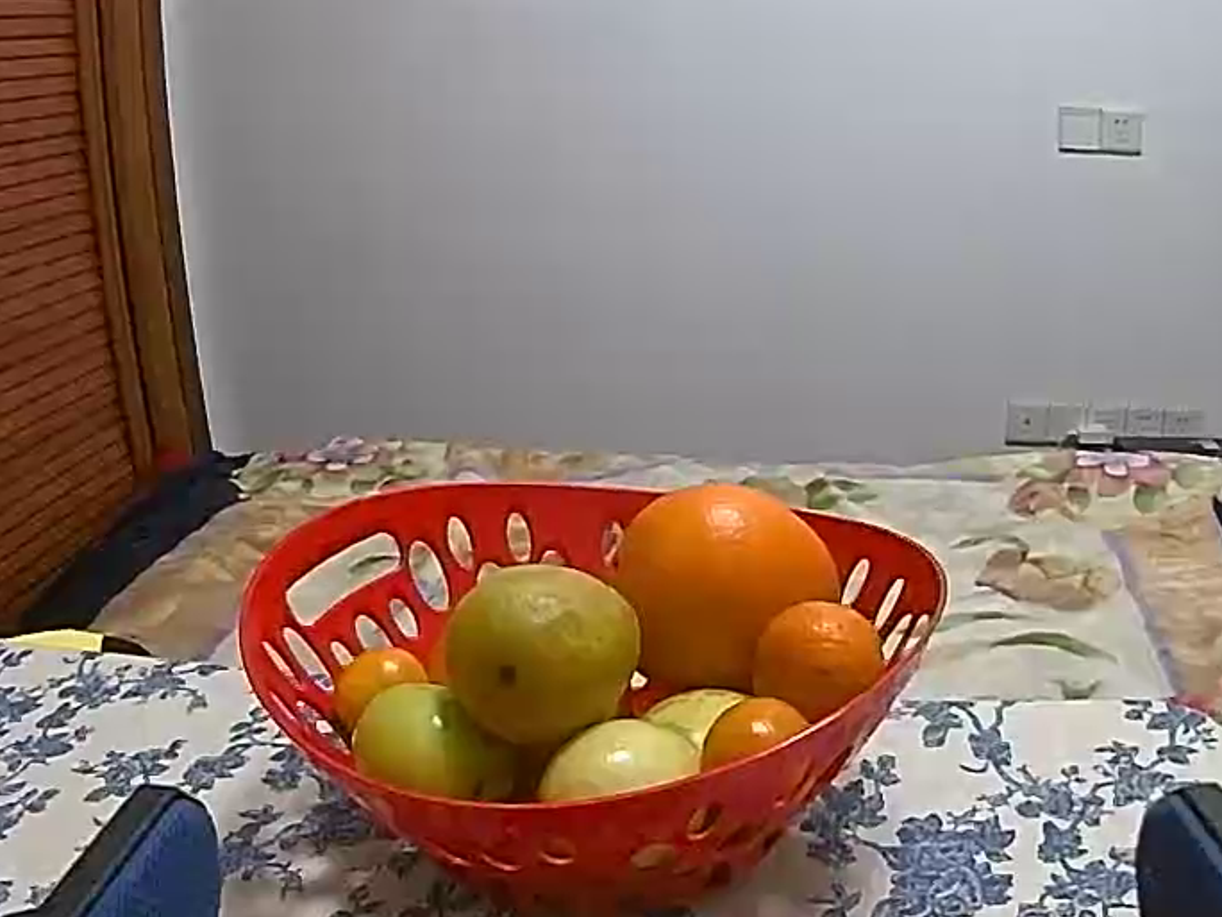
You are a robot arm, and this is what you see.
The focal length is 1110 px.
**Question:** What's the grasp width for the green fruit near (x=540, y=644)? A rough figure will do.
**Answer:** about 6 cm

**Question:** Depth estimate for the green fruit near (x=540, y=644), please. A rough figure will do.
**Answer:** about 32 cm

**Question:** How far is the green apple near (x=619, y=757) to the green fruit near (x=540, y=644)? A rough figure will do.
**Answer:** about 4 cm

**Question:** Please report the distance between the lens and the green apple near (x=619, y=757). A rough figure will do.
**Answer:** about 32 cm

